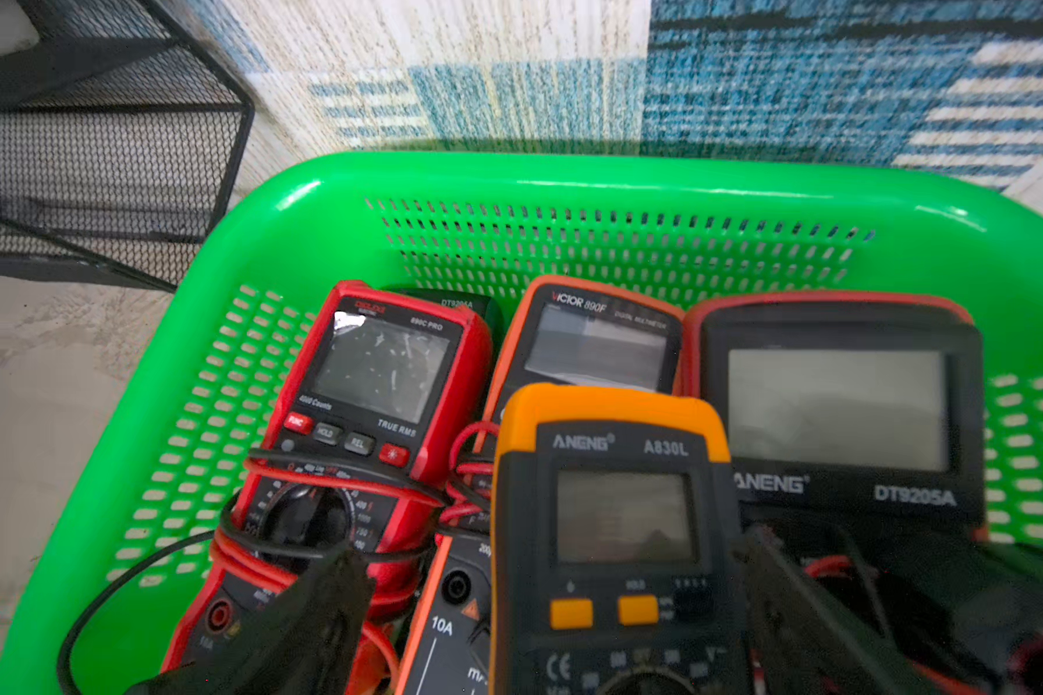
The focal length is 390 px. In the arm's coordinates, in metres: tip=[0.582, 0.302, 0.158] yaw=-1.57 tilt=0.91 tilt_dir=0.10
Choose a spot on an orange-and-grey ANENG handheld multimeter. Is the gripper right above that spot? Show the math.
Orange-and-grey ANENG handheld multimeter: at (621, 517)
Going straight down, the gripper lands at: (554, 566)
Offset right in the picture ≈ 0.017 m
Offset up in the picture ≈ 0.010 m
Picture right, in the arm's axes = (cos(yaw), sin(yaw)) = (cos(-1.57), sin(-1.57)) = (0.001, -1.000)
Picture up, in the arm's axes = (-sin(yaw), cos(yaw)) = (1.000, 0.001)
Move = offset right × picture right + offset up × picture up = 0.017 × (0.001, -1.000) + 0.010 × (1.000, 0.001) = (0.010, -0.017) m
Goal = tip + move = (0.582, 0.302) + (0.010, -0.017) = (0.592, 0.285) m
Length of the move = √(0.010² + (-0.017)²) = 0.01972 m
Lined up (within 0.02 m)? 0.01972 < 0.02, so yes
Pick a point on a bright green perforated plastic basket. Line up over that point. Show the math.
Bright green perforated plastic basket: at (603, 176)
Going straight down, the gripper lands at: (554, 566)
Offset right in the picture ≈ 0.018 m
Offset up in the picture ≈ 0.143 m
Picture right, in the arm's axes = (cos(yaw), sin(yaw)) = (cos(-1.57), sin(-1.57)) = (0.001, -1.000)
Picture up, in the arm's axes = (-sin(yaw), cos(yaw)) = (1.000, 0.001)
Move = offset right × picture right + offset up × picture up = 0.018 × (0.001, -1.000) + 0.143 × (1.000, 0.001) = (0.143, -0.018) m
Goal = tip + move = (0.582, 0.302) + (0.143, -0.018) = (0.725, 0.284) m
Length of the move = √(0.143² + (-0.018)²) = 0.144 m
Lined up to begin with (within 0.02 m)? 0.144 ≥ 0.02, so no
